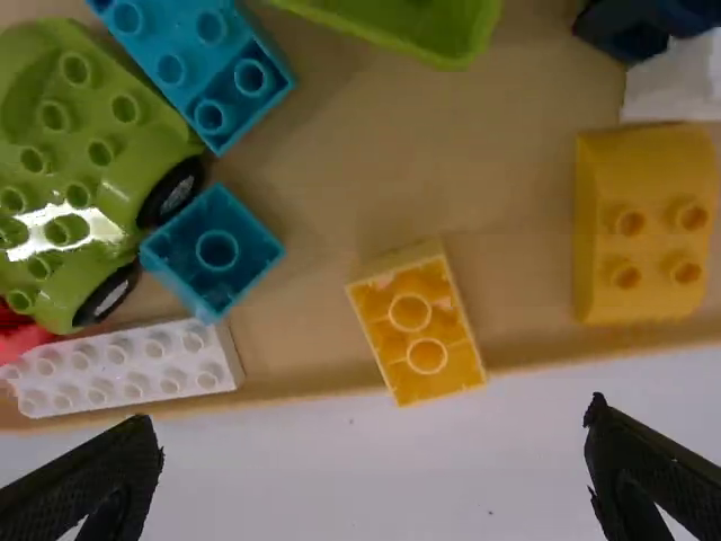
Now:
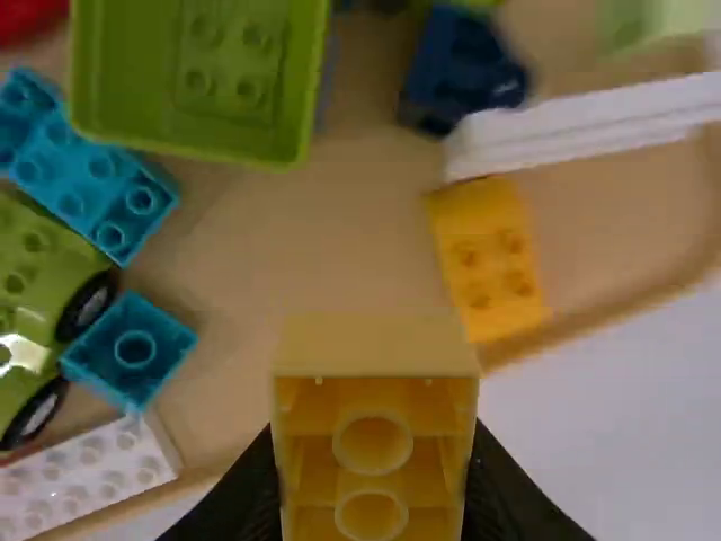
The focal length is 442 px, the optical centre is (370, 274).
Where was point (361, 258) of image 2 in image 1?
[486, 197]
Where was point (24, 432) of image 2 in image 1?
[95, 311]
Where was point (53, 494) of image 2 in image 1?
[117, 376]
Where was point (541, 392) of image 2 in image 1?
[650, 391]
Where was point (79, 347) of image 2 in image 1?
[160, 237]
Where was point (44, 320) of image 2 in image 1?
[127, 200]
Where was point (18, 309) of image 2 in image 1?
[102, 182]
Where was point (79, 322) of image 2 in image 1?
[163, 210]
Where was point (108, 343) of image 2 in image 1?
[190, 238]
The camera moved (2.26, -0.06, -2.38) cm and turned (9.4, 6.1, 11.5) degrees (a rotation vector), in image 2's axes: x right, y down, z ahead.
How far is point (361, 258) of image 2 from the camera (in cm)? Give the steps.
Match in image 1: (486, 197)
Lens distortion: small
Corrected for the turn = (486, 197) rotated by (-9.4, -6.1, -11.5) degrees = (426, 255)
Disparity in x = 426 - 361 = 65 px
Pixels from centre = 426 - 370 = 56 px
Depth = (focal length × move right - pixels from centre × move ahead) / disparity = (442 × 2.26 - 56 × (-2.38)) / 65 = (998.92 - (-133.28)) / 65 = 1132.2 / 65 = 17.4 cm
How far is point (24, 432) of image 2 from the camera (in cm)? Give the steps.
Match in image 1: (95, 311)
Lens distortion: small
Corrected for the turn = (95, 311) rotated by (-9.4, -6.1, -11.5) degrees = (35, 458)
Disparity in y = 458 - 432 = 26 px
Pixels from centre = 458 - 274 = 184 px
Depth = (focal length × move down - pixels from centre × move ahead) / disparity = (442 × (-0.06) - 184 × (-2.38)) / 26 = (-26.52 - (-437.92)) / 26 = 411.4 / 26 = 15.8 cm
